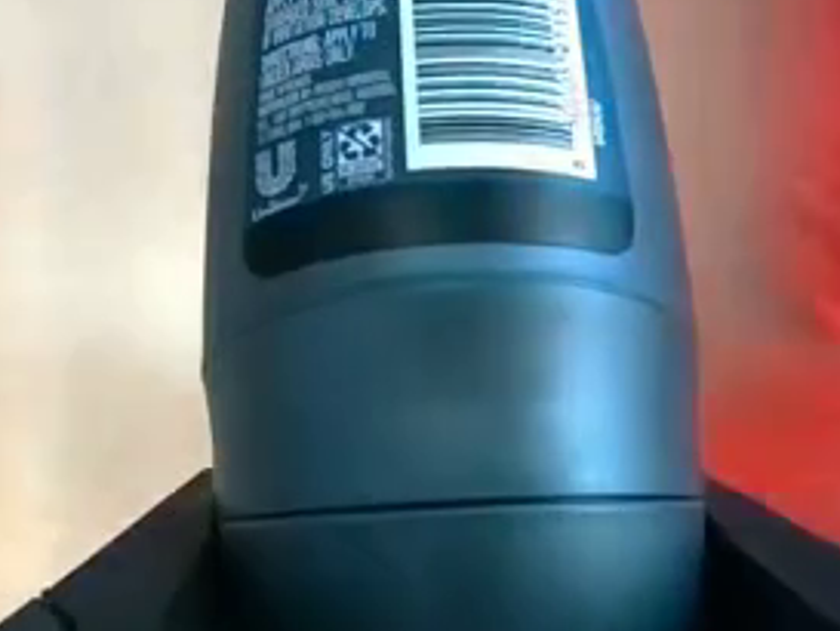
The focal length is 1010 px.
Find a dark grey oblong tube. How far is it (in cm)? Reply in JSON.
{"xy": [450, 373], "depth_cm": 7.7}
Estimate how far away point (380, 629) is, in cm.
7.8
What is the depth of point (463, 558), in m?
0.076
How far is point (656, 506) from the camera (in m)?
0.081
